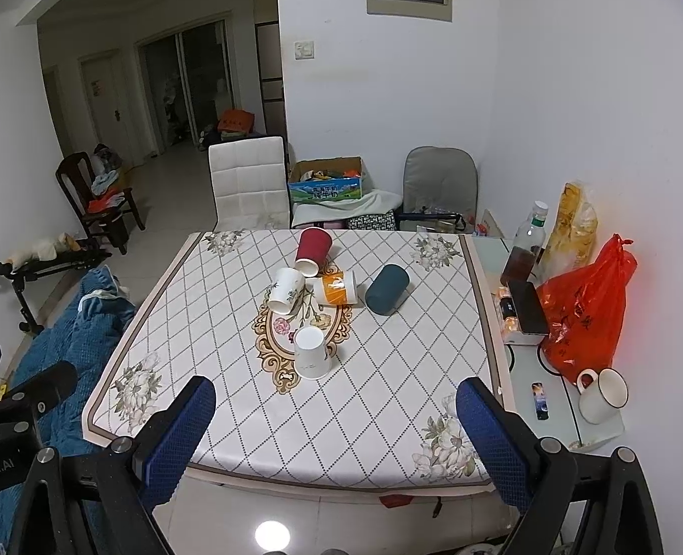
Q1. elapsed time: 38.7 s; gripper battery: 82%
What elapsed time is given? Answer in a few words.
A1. 38.7 s

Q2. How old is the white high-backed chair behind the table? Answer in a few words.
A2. Can't tell from the photo

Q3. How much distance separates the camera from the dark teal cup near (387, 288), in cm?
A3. Approximately 71.0 cm.

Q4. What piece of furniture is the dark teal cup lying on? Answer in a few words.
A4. The cloth-covered table

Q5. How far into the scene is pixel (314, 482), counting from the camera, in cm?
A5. Approximately 43.0 cm.

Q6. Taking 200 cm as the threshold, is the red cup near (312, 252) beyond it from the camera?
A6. No.

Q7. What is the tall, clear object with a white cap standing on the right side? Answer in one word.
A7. Bottle

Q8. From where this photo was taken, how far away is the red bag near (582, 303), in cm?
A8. Approximately 53.3 cm.

